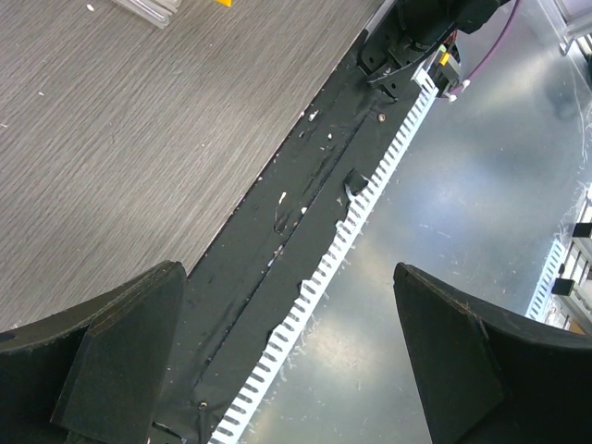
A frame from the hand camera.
The spot at 153,156 has a depth from the camera of 12.0 inches.
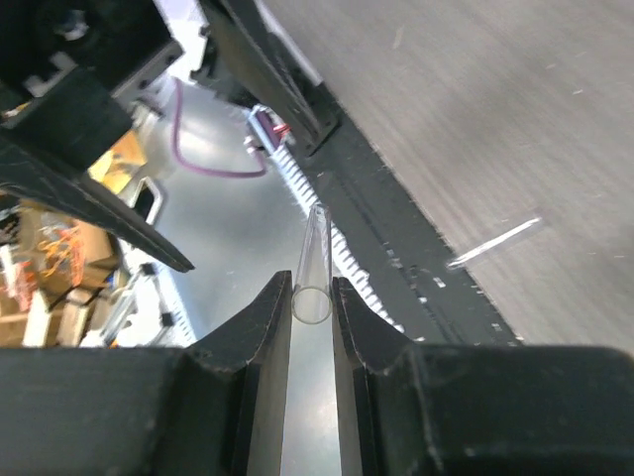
The spot at 4,324 has a depth from the camera of 96.6 inches.
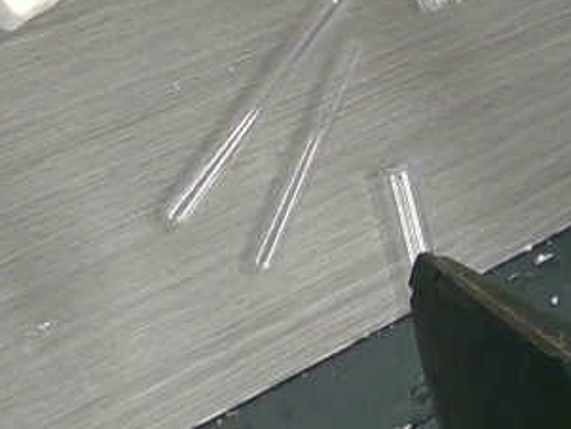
The spot at 509,90 has a depth from the camera of 19.4 inches.
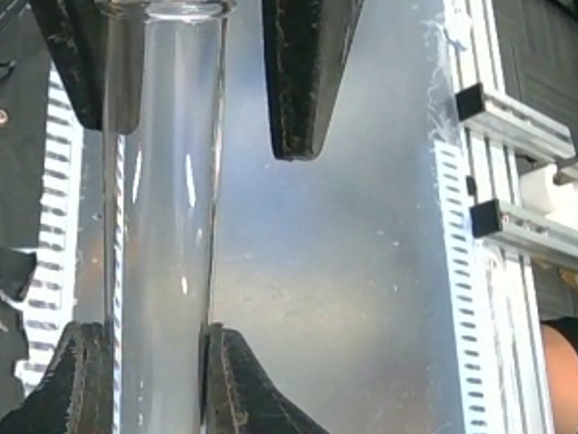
The spot at 357,170 has a depth from the camera of 23.5 inches.
